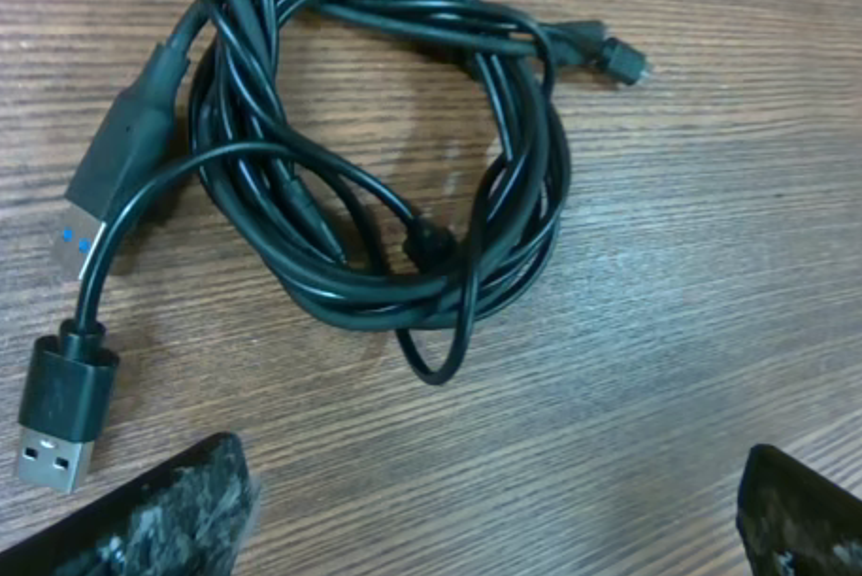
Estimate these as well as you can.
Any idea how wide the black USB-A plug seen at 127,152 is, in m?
I'd estimate 0.013 meters.
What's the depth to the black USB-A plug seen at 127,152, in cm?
The black USB-A plug seen at 127,152 sits about 11.8 centimeters away.
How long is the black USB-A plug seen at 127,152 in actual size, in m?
It comes to about 0.051 meters.
